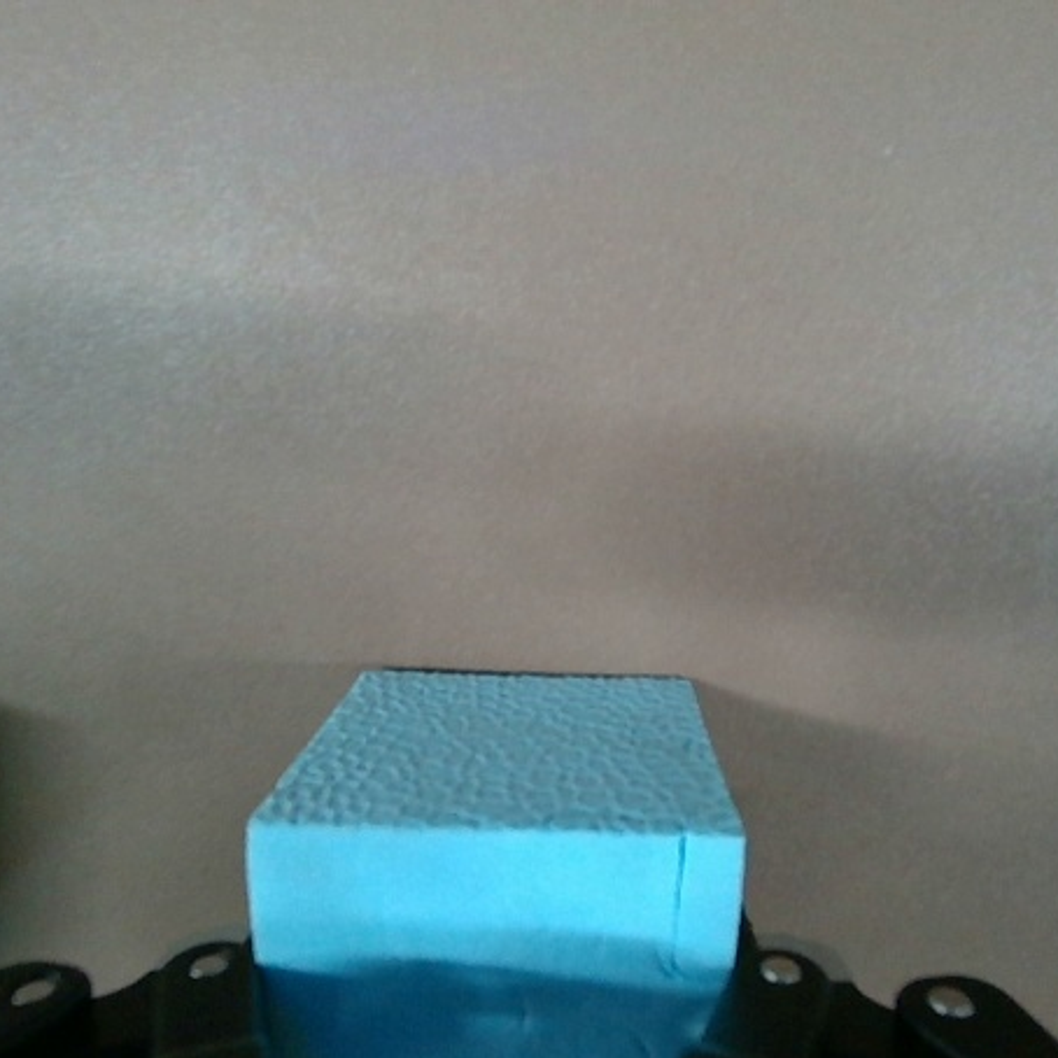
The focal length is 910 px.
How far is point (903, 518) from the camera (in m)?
0.155
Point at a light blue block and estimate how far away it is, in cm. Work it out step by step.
Position in the image: (499, 861)
Endpoints: (250, 894), (739, 894)
Span in the image = 739 − 250 = 489 px
Actual span ≈ 5.9 cm
Distance = focal length × actual span ÷ span in the image = 910 × 5.9 ÷ 489 = 11.0 cm
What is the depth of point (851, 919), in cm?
16.9
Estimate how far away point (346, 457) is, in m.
0.159
